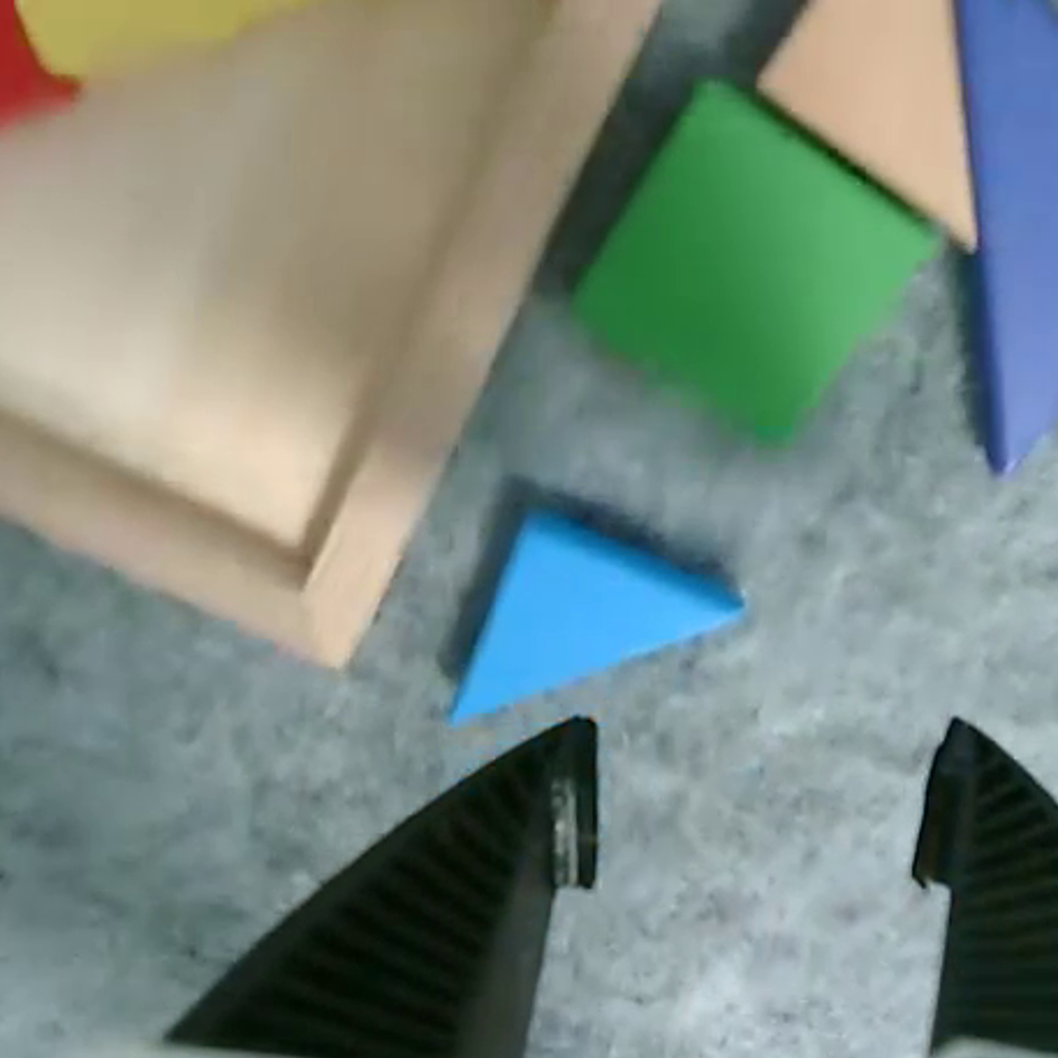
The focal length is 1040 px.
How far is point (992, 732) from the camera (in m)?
0.169
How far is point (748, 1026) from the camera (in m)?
0.187
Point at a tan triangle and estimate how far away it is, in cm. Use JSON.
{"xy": [867, 75], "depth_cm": 12.9}
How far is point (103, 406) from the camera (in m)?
0.151
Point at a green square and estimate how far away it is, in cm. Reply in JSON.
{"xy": [753, 255], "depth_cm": 13.6}
